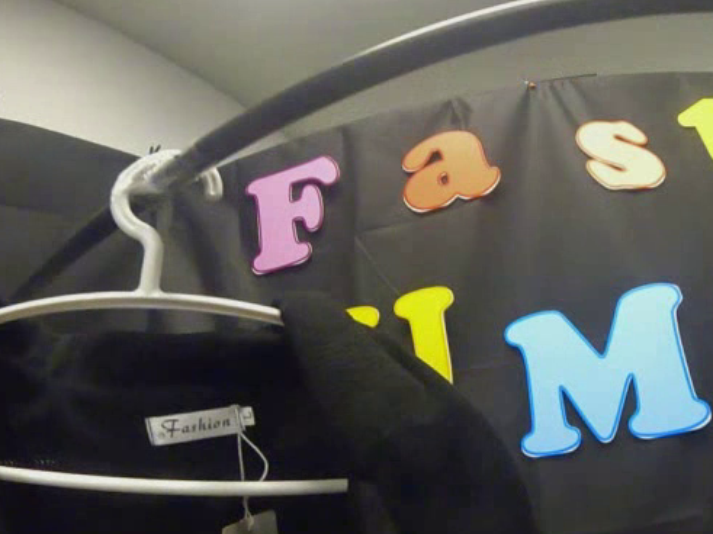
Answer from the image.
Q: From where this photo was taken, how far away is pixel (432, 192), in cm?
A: The depth is 102.9 cm.
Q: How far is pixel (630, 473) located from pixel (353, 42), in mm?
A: 2531 mm
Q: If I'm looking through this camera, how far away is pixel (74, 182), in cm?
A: Pixel (74, 182) sits about 117.9 cm away.
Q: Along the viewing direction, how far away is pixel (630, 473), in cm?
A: The camera is 59.3 cm from pixel (630, 473).
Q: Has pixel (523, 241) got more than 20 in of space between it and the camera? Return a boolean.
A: True
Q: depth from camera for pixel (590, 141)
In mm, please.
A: Roughly 914 mm from the viewpoint.
